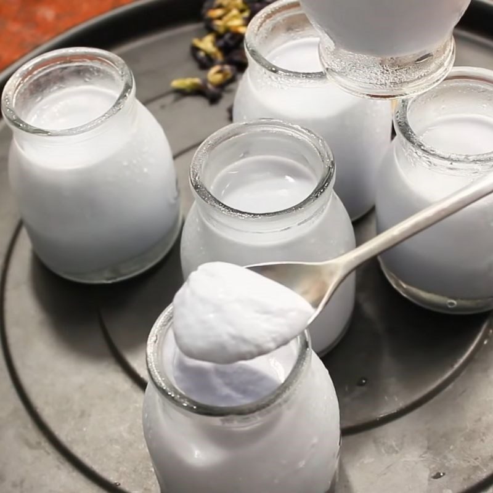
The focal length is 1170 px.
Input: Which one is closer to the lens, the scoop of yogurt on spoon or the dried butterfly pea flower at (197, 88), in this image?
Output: The scoop of yogurt on spoon.
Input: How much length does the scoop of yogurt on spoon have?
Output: 4.0 cm.
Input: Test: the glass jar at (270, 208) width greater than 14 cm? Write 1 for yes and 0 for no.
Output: 0
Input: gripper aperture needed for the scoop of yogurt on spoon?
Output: 2.7 cm.
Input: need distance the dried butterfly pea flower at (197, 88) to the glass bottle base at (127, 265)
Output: 11.3 cm.
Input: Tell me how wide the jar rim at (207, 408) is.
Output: 4.3 cm.
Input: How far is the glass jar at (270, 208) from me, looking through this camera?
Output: 40.3 cm.
